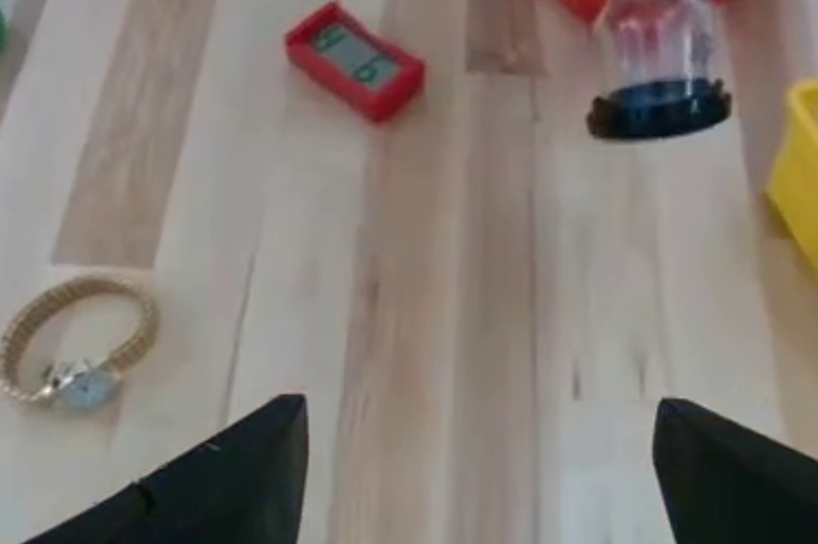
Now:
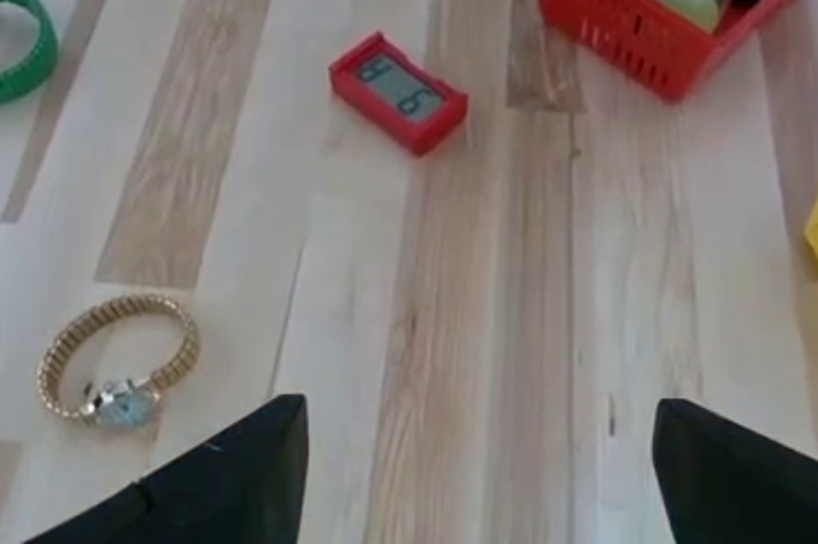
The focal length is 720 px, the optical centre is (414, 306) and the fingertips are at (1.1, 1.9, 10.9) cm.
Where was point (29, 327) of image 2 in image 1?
out of view
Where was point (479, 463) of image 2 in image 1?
[444, 432]
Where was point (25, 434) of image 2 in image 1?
out of view
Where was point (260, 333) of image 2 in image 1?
[220, 310]
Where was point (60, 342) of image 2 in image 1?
[17, 326]
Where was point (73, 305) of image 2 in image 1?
[29, 287]
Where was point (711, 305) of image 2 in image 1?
[675, 266]
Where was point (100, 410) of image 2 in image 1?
[59, 393]
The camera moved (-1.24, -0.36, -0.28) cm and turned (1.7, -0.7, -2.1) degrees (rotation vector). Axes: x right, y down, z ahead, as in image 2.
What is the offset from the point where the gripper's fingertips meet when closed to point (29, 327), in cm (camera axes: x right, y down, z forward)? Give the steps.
Same point in image 1: out of view, so can't triangulate
Estimated depth ~ 30.7 cm
Right of the camera ~ -16.6 cm
Down from the camera ~ 0.9 cm
Offset = (right, down, depth) - fingertips = (-16.6, 0.9, 30.7) - (1.1, 1.9, 10.9) = (-17.7, -1.0, 19.8) cm
Would closing now pinch that exact spot? no
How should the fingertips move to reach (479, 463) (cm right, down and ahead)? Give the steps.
Same point in image 1: (444, 432)
Lens distortion: small
With the camera's turn undone = (444, 432) rotated by (-1.7, 0.7, 2.1) degrees = (448, 455)
Parallax in x = 448 - 479 = -31 px
Pixels from centre = 448 - 414 = 34 px
Depth = (focal length * move right - pixels from centre * move ahead) / parallax = (720 * (-1.24) - 34 * (-0.28)) / (-31) = (-892.8 - (-9.52)) / (-31) = -883.28 / (-31) = 28.5 cm
Right of the camera = (x - centre x) * depth / focal length = (479 - 414) * 28.5 / 720 = 2.6 cm
Down from the camera = (y - centre y) * depth / focal length = (463 - 306) * 28.5 / 720 = 6.2 cm
Offset = (right, down, depth) - fingertips = (2.6, 6.2, 28.5) - (1.1, 1.9, 10.9) = (1.5, 4.3, 17.6) cm
Would closing now pinch that exact spot? no
